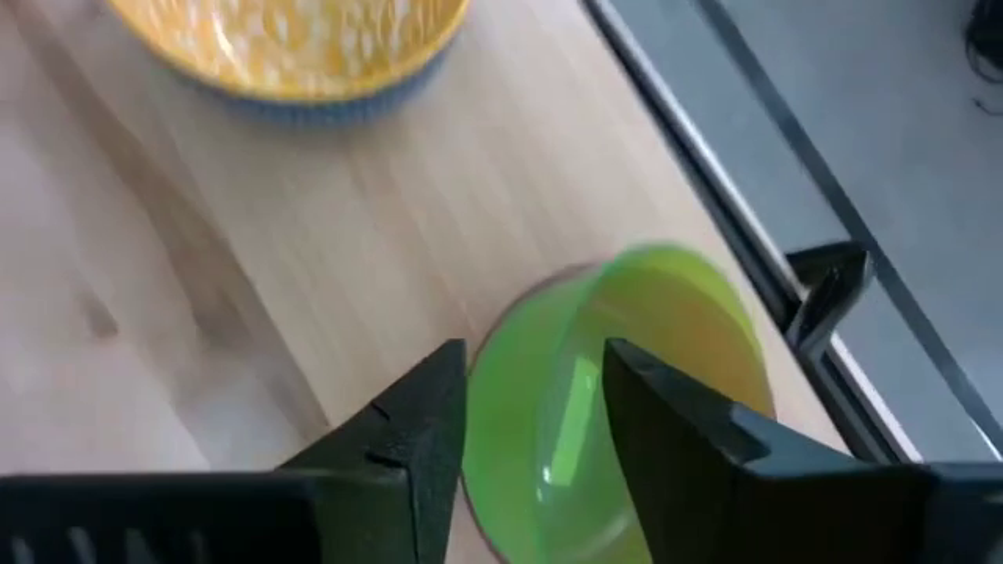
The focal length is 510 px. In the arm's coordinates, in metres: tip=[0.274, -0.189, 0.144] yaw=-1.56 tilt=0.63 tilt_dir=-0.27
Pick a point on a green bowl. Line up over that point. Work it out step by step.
Green bowl: pixel (527, 403)
Going straight down, the gripper lands at: (503, 382)
Offset right in the image ≈ 0.007 m
Offset up in the image ≈ -0.006 m
Image right, in the arm's axes = (cos(yaw), sin(yaw)) = (cos(-1.56), sin(-1.56)) = (0.011, -1.000)
Image up, in the arm's axes = (-sin(yaw), cos(yaw)) = (1.000, 0.011)
Move = offset right * image right + offset up * image up = 0.007 * (0.011, -1.000) + (-0.006) * (1.000, 0.011) = (-0.006, -0.007) m
Target = tip + move = (0.274, -0.189) + (-0.006, -0.007) = (0.268, -0.196) m
Length of the move = sqrt((-0.006)^2 + (-0.007)^2) = 0.009 m
Already lined up (within 0.02 m)? 0.009 < 0.02, so yes
